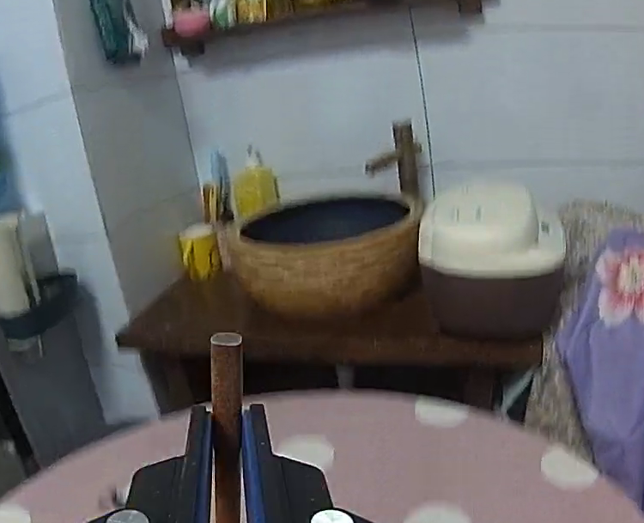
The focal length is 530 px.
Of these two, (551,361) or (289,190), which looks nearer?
(551,361)

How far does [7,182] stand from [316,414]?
2.701ft

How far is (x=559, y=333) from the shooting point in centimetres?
76.4

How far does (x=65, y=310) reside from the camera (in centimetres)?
94.0

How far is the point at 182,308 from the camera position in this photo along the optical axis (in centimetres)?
106.3

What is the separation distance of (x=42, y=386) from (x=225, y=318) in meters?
0.43

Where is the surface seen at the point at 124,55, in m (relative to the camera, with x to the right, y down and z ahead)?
(-0.386, -0.428, 0.966)

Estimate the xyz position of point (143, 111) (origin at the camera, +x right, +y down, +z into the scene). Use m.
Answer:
(-0.390, -0.343, 1.106)

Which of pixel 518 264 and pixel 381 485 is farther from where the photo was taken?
pixel 518 264

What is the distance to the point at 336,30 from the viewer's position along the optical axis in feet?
3.66

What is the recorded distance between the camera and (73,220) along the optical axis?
0.99 metres

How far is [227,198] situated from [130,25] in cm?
48.5

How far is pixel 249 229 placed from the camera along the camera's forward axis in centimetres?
106.3

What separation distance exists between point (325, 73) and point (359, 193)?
11.35 inches

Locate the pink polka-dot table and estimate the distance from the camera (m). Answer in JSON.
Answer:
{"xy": [483, 505], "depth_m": 0.486}

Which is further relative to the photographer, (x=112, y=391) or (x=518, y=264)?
(x=112, y=391)

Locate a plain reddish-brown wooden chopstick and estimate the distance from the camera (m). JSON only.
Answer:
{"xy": [227, 505], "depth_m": 0.111}

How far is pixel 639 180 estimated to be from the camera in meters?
1.05

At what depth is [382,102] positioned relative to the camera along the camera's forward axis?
1152 millimetres
